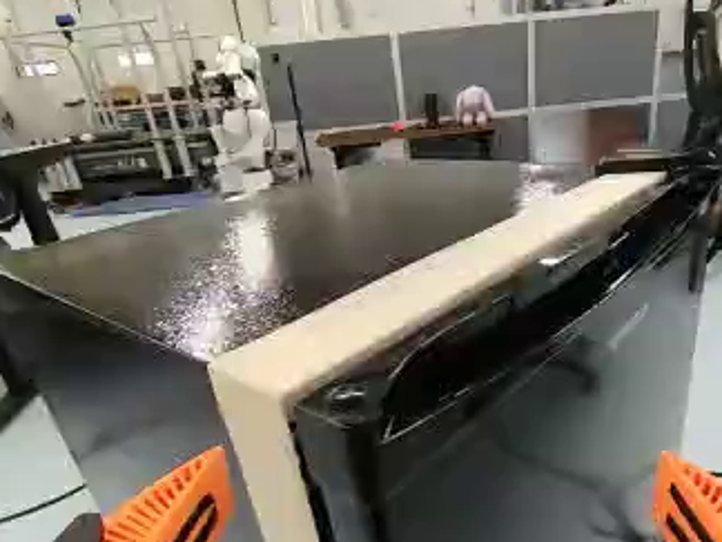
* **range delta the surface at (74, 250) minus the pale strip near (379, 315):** 0.19m.
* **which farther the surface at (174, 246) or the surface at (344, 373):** The surface at (174, 246).
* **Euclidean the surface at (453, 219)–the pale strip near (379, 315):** 0.17m.
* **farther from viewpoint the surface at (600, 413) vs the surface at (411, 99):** The surface at (411, 99).
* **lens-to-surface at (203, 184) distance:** 5.89m.
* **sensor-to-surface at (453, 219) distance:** 0.38m.
